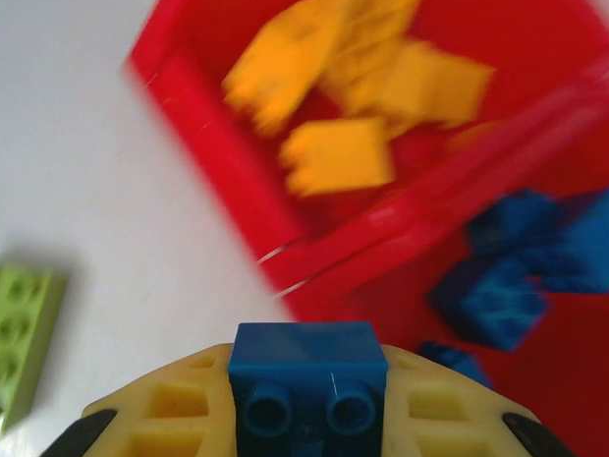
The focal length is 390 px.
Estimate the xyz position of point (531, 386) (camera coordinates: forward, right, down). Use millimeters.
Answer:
(190, 113, 78)

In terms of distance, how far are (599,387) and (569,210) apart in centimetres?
7.8

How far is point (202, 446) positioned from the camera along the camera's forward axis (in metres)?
0.054

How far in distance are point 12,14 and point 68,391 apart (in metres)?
0.181

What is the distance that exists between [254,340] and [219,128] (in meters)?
0.100

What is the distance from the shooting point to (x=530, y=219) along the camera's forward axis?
188 millimetres

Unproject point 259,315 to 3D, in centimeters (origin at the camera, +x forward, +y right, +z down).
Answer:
(19.1, -2.2, 4.3)

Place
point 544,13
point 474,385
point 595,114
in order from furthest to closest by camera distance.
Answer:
point 544,13, point 595,114, point 474,385

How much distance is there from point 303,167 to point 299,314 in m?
0.064

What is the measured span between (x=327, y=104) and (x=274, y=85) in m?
0.046

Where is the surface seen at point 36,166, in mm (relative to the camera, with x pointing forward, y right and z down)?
(179, -126, -29)

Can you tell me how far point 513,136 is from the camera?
14.2 centimetres

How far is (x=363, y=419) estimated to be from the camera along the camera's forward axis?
0.221 feet

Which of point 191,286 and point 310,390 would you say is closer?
point 310,390

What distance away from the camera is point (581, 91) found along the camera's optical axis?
15.2 centimetres

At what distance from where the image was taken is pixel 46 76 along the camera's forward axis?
7.30 inches

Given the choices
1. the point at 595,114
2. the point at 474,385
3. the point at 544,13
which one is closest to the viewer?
the point at 474,385

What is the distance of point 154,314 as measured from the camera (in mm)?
181

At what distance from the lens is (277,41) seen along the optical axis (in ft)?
0.569

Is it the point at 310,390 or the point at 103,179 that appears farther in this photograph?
the point at 103,179

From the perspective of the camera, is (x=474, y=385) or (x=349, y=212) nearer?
(x=474, y=385)

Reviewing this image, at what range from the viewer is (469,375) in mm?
174

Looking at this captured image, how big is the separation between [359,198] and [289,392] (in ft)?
0.441
